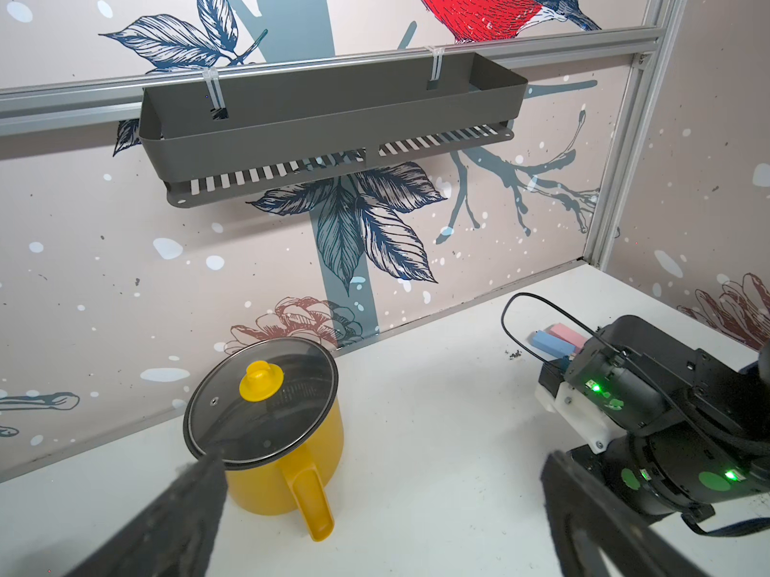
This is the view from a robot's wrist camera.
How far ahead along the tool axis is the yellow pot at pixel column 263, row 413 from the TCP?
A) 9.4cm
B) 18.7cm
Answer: B
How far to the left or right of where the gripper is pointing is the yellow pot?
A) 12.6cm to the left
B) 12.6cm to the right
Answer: A
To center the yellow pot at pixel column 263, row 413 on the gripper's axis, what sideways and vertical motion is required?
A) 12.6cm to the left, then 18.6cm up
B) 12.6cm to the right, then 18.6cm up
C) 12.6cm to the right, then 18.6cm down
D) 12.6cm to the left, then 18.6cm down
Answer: D
